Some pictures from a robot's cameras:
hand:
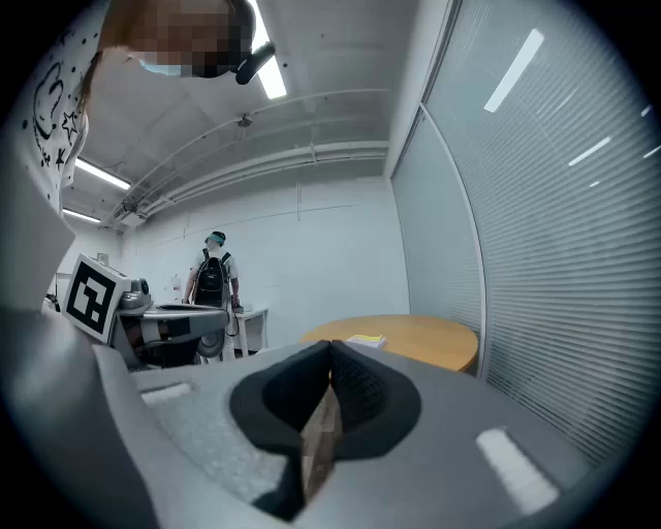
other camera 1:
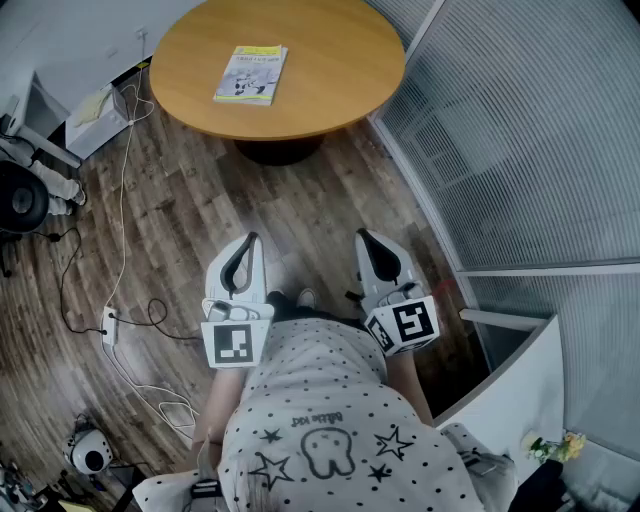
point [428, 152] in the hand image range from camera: 3 ft
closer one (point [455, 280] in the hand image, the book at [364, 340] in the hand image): the book at [364, 340] in the hand image
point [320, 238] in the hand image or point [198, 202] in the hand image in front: point [320, 238] in the hand image
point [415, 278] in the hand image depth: 5 ft
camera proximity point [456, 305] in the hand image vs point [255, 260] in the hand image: point [456, 305] in the hand image
